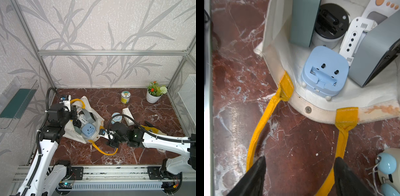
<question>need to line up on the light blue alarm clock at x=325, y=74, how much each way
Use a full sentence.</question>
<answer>Lining up the fingers on the light blue alarm clock at x=325, y=74 means moving them 51 millimeters right and 29 millimeters up.</answer>
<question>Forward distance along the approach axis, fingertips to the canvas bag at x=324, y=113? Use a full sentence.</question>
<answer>The forward distance from the fingertips along the tool axis to the canvas bag at x=324, y=113 is 131 millimeters.</answer>
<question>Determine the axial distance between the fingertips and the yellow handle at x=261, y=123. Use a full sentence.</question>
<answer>The forward distance from the fingertips along the tool axis to the yellow handle at x=261, y=123 is 82 millimeters.</answer>
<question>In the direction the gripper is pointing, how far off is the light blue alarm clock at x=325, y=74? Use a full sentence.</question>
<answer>The remaining forward travel before the fingers are even with the light blue alarm clock at x=325, y=74 is 156 millimeters.</answer>
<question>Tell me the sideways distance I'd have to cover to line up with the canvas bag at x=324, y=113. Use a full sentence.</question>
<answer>With respect to the gripper tips, the lateral displacement of the canvas bag at x=324, y=113 is 50 millimeters right.</answer>
